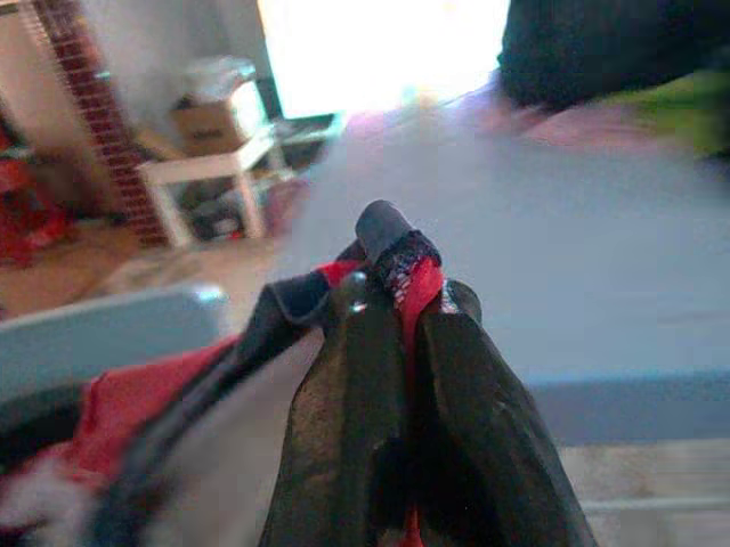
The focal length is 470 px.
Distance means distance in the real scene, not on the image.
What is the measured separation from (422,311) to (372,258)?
0.015 meters

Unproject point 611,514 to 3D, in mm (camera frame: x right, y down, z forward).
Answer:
(438, 429, 819)

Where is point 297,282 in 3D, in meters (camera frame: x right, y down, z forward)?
(-0.016, 0.001, 0.104)

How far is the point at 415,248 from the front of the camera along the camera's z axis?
0.082 metres

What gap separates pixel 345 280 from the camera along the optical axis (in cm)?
8.6

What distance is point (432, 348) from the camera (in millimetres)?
66

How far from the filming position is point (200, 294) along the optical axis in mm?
467

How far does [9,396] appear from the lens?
0.479 meters

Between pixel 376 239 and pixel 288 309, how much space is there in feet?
0.090

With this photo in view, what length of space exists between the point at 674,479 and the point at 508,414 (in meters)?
1.031

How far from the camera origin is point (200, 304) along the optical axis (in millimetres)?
468

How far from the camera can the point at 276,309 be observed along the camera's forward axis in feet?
0.342

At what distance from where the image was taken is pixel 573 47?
0.392m

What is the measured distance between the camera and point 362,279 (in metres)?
0.083

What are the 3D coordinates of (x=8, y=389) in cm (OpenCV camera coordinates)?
(-37.5, 11.8, 47.7)
